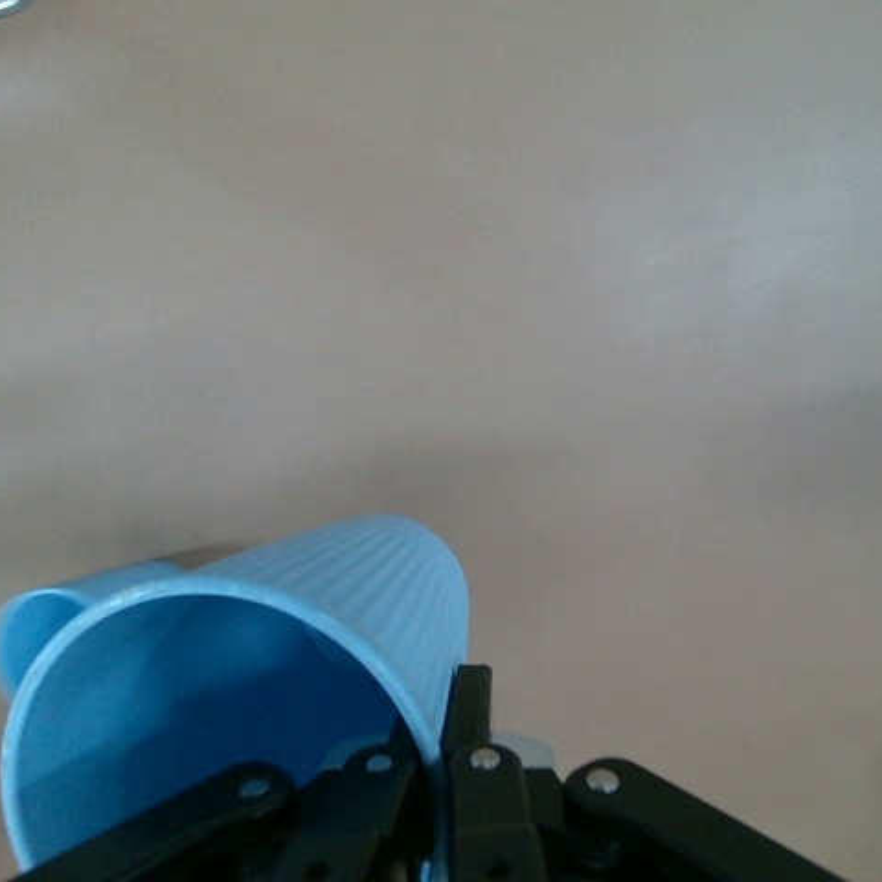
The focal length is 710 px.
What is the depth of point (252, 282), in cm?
48.0
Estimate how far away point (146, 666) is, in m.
0.161
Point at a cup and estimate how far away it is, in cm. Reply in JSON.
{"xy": [151, 675], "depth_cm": 16.2}
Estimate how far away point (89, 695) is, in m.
0.145
